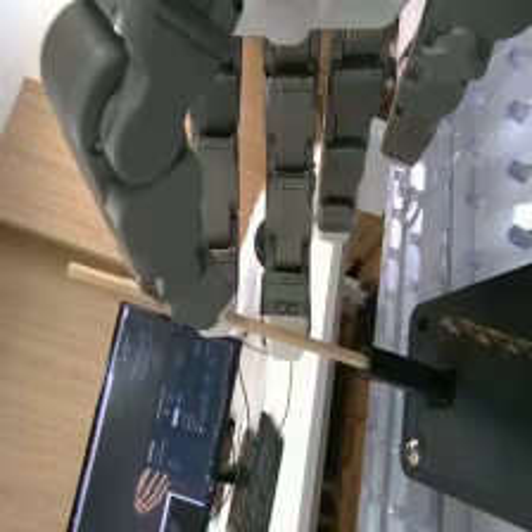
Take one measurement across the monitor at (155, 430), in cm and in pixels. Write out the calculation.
Actual span ~ 32.0 cm
Edge pixels: (97, 417), (221, 446)
Span in pixels = sqrt((221 - 97)**2 + (446 - 417)**2) = 127 px
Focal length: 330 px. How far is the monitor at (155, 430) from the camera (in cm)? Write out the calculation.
Distance from the camera = focal length * actual span / span in pixels = 330 * 32.0 / 127 = 83.1 cm
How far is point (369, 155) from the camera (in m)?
0.658
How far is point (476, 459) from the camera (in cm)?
13.3
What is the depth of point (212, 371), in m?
0.839
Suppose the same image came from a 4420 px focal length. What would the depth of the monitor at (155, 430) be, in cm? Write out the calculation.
Distance from the camera = focal length * actual span / span in pixels = 4420 * 32.0 / 127 = 1113.7 cm
